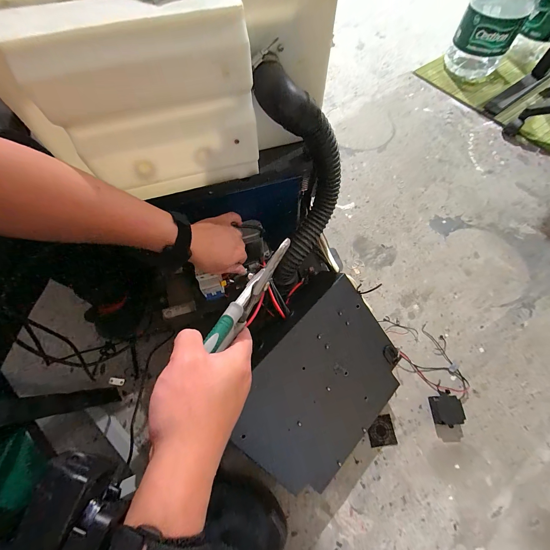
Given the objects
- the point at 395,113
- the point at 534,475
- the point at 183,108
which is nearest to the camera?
the point at 183,108

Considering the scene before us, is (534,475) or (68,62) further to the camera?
(534,475)

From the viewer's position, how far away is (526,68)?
1165 millimetres

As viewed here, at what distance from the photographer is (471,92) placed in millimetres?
1118

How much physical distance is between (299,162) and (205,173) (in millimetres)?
152

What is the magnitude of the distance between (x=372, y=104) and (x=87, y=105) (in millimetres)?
1152

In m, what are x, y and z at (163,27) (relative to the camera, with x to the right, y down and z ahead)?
(-0.099, -0.220, 0.238)

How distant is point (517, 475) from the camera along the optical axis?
1.885ft

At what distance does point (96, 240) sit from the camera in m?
0.279

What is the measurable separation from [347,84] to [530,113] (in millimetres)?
667

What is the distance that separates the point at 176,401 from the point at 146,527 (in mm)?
59

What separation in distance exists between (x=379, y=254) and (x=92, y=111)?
74.2 cm

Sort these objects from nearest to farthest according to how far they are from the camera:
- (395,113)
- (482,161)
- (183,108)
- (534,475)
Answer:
(183,108) < (534,475) < (482,161) < (395,113)

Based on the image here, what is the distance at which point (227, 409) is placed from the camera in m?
0.184

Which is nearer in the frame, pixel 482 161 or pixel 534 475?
pixel 534 475

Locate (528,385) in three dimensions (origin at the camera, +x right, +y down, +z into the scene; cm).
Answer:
(61.5, 26.9, 64.7)

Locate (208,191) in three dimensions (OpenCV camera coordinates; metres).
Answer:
(-0.104, -0.131, 0.420)

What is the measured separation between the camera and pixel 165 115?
306mm

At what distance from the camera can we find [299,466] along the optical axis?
482 mm

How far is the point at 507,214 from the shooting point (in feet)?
2.825

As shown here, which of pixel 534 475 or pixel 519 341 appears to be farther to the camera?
pixel 519 341

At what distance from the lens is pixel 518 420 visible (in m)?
0.619

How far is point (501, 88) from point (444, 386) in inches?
49.05
